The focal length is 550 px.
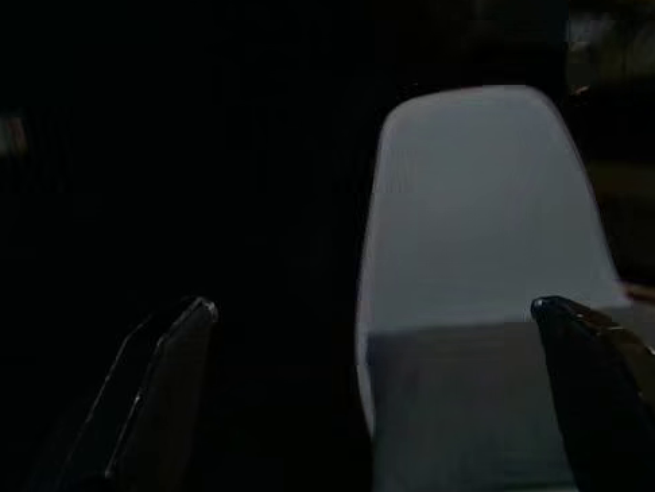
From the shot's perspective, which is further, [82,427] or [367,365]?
[367,365]

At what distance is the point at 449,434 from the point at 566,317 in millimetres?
531

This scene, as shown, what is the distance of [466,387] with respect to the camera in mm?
633

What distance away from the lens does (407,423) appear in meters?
0.608

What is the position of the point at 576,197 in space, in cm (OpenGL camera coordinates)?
(37.2, 7.2, -81.2)

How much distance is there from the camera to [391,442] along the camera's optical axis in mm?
600

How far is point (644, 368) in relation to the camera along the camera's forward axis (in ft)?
0.259

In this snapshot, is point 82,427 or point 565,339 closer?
point 82,427

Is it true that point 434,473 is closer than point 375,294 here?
Yes

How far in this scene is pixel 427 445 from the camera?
57.9cm

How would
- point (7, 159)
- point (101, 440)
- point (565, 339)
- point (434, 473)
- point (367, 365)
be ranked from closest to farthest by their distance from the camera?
1. point (101, 440)
2. point (565, 339)
3. point (7, 159)
4. point (434, 473)
5. point (367, 365)

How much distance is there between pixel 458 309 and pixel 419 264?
8.9 centimetres

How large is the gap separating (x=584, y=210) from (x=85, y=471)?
859 mm

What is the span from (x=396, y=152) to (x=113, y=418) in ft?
2.438

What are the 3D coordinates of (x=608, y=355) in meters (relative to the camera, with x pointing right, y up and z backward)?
(0.044, -0.017, -0.084)

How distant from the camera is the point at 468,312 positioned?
806 millimetres

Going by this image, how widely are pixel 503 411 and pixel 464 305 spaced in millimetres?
231

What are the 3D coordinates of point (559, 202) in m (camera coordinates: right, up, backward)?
(0.347, 0.064, -0.812)

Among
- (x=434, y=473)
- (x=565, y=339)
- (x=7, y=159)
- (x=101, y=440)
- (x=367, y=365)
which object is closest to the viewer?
(x=101, y=440)

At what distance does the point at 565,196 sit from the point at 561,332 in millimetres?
784

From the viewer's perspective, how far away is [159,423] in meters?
0.079

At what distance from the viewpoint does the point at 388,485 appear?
1.858ft

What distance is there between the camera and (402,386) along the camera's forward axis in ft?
2.179
